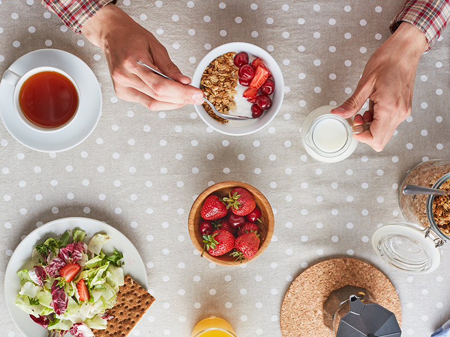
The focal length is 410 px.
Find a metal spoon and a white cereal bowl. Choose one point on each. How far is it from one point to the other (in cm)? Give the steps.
Metal spoon: pixel (206, 101), depth ≈ 53.7 cm
White cereal bowl: pixel (274, 100), depth ≈ 54.7 cm
Gap in the image plane ≈ 8.9 cm
Depth gap = 54.7 - 53.7 = 1.0 cm
Distance = √(gap in the image plane² + depth gap²) = √(8.9² + 1.0²) = 9.0 cm
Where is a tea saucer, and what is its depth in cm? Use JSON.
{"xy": [78, 120], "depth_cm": 57.3}
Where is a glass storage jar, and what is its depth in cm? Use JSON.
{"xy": [422, 221], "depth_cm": 55.6}
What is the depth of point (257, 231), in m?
0.57
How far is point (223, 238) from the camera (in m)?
0.55
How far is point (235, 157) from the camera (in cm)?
60.5
